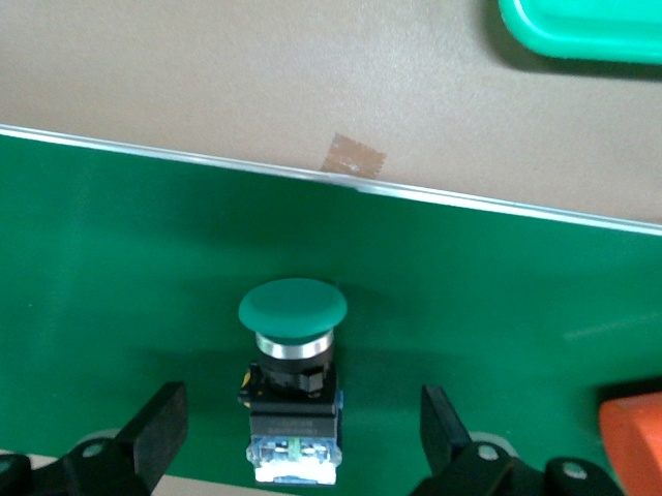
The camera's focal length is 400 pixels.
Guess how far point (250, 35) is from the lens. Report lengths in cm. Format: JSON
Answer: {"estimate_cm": 19.8}
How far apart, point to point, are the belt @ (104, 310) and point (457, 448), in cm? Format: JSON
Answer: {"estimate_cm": 14.5}
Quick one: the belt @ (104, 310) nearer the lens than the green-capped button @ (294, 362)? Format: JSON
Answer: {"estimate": false}
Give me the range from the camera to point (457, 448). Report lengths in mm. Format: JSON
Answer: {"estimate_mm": 112}
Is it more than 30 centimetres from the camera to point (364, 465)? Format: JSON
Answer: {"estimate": false}
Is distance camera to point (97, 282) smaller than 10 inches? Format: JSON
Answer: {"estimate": true}
